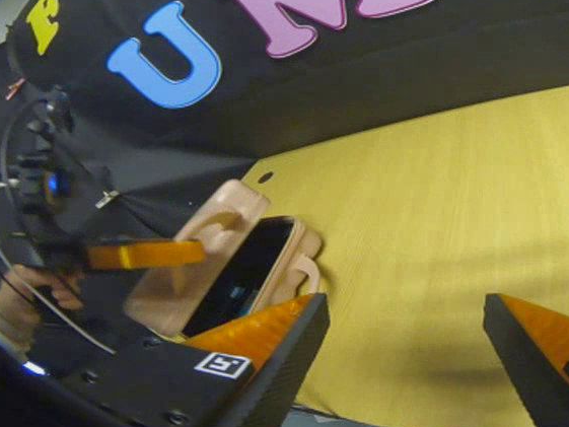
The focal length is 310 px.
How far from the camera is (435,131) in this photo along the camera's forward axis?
0.541 metres

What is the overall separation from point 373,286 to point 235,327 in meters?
0.297

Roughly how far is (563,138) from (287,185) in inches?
23.79

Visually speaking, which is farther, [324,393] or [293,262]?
[293,262]

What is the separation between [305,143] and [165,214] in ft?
1.681

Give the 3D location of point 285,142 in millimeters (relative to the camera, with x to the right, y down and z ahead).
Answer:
(-5, -224, 853)

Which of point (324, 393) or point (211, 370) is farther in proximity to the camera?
point (324, 393)

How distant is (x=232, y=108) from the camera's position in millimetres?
775

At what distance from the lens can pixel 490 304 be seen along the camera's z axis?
0.117 metres

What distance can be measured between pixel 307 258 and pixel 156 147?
668mm

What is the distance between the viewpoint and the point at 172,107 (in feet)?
2.692

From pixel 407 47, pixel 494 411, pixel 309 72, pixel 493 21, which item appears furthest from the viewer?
pixel 309 72

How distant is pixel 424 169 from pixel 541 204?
8.98 inches

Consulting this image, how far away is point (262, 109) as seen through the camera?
2.476 ft

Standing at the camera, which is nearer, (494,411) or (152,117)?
(494,411)

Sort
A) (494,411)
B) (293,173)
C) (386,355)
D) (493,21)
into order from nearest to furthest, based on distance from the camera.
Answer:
(494,411) → (386,355) → (493,21) → (293,173)

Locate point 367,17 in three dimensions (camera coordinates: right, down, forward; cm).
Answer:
(11.7, -41.8, 45.0)

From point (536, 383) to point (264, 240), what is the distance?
472mm

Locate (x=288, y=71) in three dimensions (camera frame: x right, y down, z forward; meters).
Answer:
(-0.016, -0.355, 0.626)

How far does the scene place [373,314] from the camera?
0.347 meters

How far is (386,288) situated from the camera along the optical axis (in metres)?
0.363

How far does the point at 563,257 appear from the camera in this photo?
21.7cm

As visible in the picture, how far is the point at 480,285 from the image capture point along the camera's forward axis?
0.274 meters
